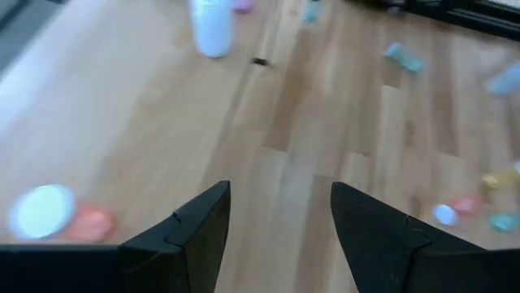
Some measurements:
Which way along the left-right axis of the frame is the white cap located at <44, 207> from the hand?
left

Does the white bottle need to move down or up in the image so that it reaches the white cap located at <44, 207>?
down

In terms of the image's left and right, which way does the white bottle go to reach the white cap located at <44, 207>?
left

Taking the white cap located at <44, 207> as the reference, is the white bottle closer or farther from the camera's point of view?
farther

